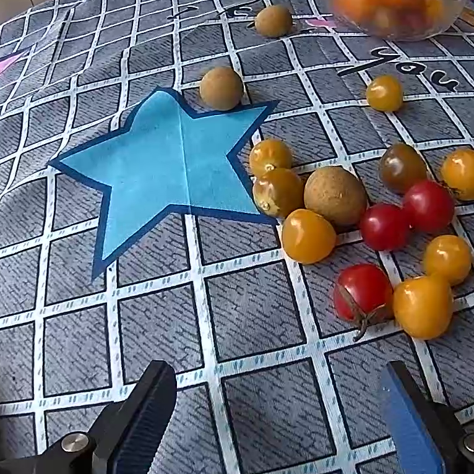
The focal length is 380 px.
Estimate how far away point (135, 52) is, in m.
0.239
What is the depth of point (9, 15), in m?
0.964
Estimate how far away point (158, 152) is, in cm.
19.2
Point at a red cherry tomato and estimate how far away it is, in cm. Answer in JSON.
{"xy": [383, 226], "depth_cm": 14.6}
